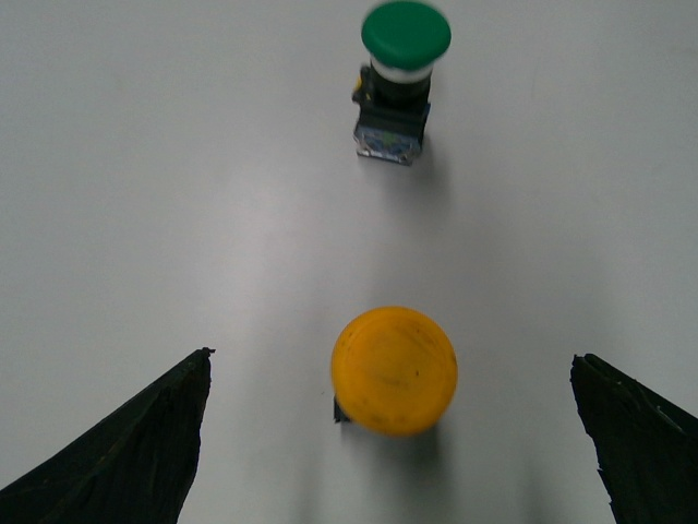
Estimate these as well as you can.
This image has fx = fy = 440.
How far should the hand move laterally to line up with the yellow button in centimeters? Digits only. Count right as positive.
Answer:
0.5
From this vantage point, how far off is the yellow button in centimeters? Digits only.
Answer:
12.6
